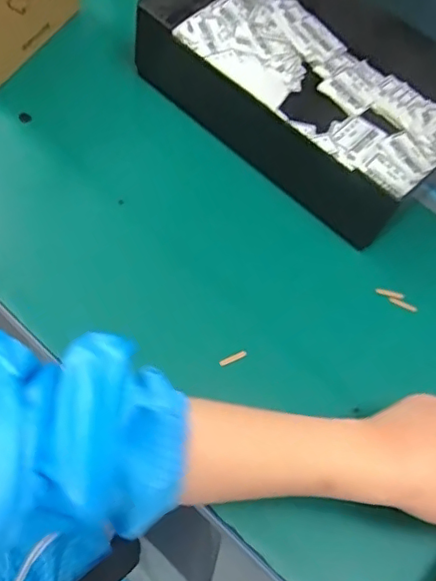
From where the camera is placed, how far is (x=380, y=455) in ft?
0.974

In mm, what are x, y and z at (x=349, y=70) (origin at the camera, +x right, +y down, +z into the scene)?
(103, -172, 542)

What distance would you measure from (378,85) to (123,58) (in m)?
0.218

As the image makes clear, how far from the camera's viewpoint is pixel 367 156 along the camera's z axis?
49.6 centimetres

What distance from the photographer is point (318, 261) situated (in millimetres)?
455

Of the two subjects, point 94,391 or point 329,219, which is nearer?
point 94,391

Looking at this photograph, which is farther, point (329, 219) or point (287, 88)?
point (287, 88)

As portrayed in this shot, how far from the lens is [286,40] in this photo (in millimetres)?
538

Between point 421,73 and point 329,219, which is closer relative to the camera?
point 329,219

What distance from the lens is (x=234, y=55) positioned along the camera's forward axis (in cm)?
51.8

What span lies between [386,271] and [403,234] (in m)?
0.035

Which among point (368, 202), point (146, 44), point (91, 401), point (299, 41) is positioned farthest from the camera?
point (299, 41)

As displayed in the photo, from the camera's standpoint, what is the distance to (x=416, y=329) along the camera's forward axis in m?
0.434

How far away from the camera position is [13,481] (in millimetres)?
225

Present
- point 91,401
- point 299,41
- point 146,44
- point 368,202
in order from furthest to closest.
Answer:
point 299,41
point 146,44
point 368,202
point 91,401

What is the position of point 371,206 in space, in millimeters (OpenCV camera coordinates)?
(102, -51, 432)

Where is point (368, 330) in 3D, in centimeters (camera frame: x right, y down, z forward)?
(10.7, 3.5, 43.4)

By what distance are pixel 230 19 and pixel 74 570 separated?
1.539 feet

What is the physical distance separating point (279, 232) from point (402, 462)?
216mm

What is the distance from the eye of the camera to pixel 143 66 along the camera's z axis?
496 millimetres

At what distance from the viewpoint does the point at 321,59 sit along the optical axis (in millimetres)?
540

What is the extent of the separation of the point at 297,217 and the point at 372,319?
9.7 cm

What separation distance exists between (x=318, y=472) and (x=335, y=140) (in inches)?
11.76
